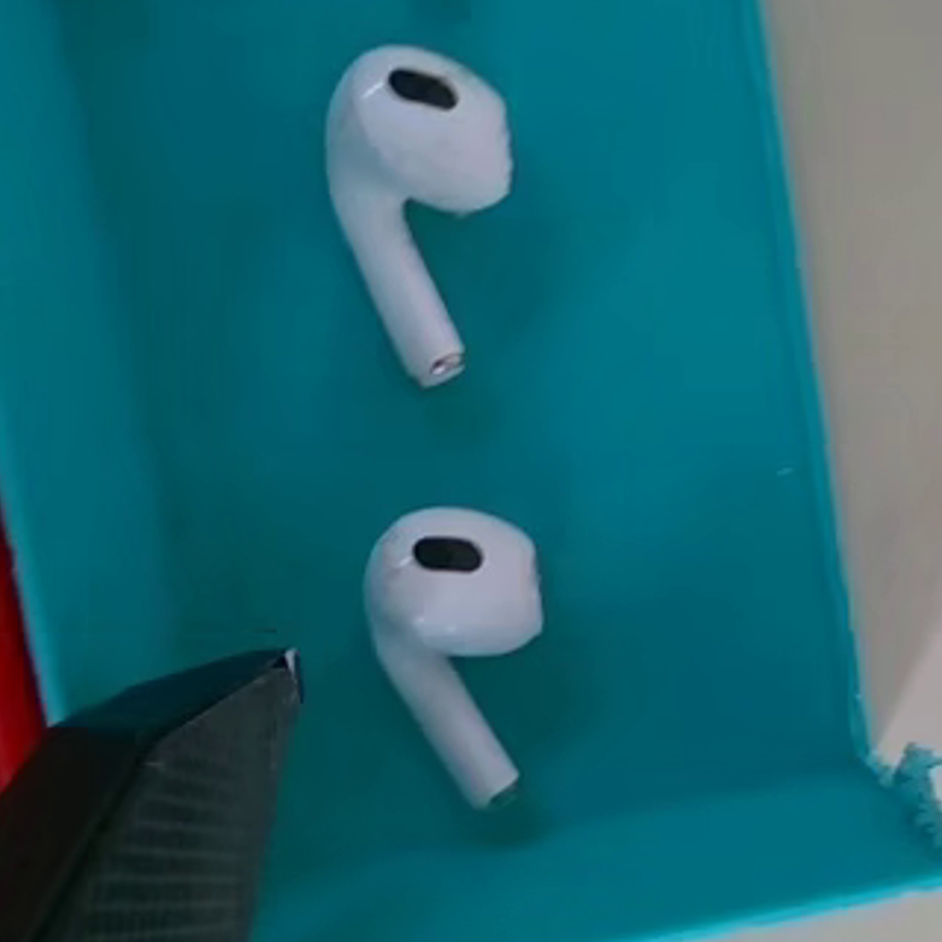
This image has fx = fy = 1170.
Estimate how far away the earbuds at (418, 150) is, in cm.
11.9
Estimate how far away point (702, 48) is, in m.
0.136
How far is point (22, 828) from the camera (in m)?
0.065
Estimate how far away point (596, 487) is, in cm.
13.7
